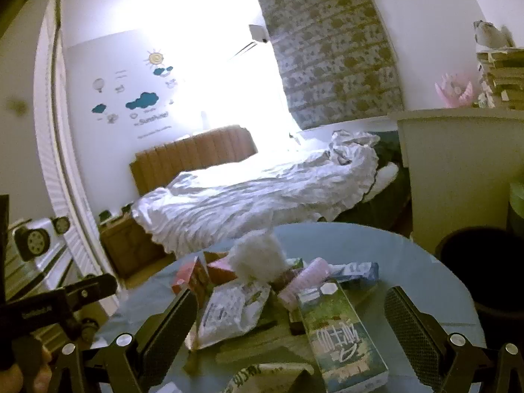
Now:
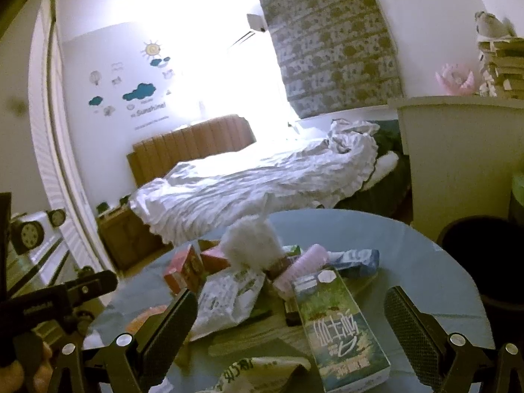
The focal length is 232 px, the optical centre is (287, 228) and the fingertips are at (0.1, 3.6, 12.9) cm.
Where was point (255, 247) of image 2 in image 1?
[262, 260]
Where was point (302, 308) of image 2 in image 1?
[305, 318]
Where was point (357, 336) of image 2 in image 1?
[357, 343]
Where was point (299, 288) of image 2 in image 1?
[302, 299]
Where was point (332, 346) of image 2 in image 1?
[334, 353]
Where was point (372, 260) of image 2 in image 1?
[372, 272]
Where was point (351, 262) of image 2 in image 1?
[351, 275]
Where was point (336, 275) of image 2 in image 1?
[337, 287]
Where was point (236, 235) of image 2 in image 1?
[244, 250]
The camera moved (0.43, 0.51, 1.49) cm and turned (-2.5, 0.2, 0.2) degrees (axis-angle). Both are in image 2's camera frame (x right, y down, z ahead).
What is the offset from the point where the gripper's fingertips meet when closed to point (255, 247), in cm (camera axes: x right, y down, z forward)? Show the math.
Match in image 1: (262, 260)
Lens distortion: small
With the camera's turn undone = (262, 260) rotated by (2.5, -0.2, -0.2) degrees = (261, 250)
Shift in x = 261 - 255 = 6 px, too small to triangulate
Estimated depth ≈ 24.8 cm
Right of the camera = (x - centre x) * depth / focal length = (255 - 287) * 24.8 / 232 = -3.4 cm
Down from the camera = (y - centre y) * depth / focal length = (247 - 228) * 24.8 / 232 = 2.0 cm
From the fingertips = (right, down, depth) - fingertips = (-3.4, 2.0, 24.8) - (0.1, 3.6, 12.9) = (-3.5, -1.6, 11.9) cm
Between the fingers? no
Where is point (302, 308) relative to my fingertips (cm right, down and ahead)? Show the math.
Match in image 1: (305, 318)
Lens distortion: small
With the camera's turn undone = (305, 318) rotated by (2.5, -0.2, -0.2) degrees = (304, 306)
Shift in x = 304 - 302 = 2 px, too small to triangulate
Estimated depth ≈ 19.2 cm
Right of the camera ≈ 1.2 cm
Down from the camera ≈ 6.9 cm
From the fingertips = (right, down, depth) - fingertips = (1.2, 6.9, 19.2) - (0.1, 3.6, 12.9) = (1.1, 3.3, 6.3) cm
Between the fingers? no
